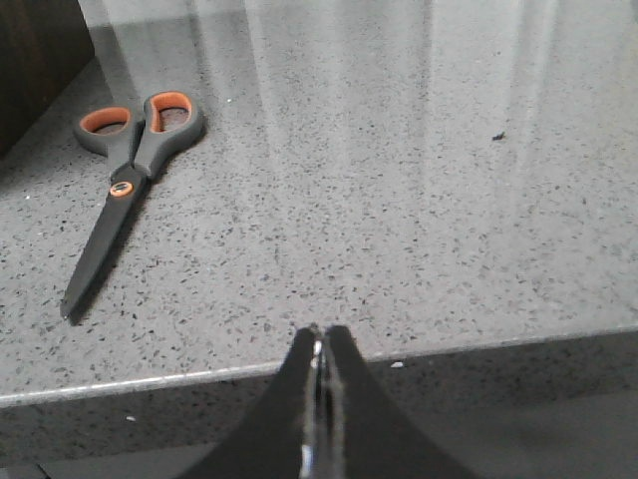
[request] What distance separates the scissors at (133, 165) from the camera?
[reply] 26.6 centimetres.
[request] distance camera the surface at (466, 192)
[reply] 23.4 centimetres.
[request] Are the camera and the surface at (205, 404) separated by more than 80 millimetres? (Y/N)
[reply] Y.
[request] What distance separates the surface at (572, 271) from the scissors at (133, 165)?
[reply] 21.9 centimetres.
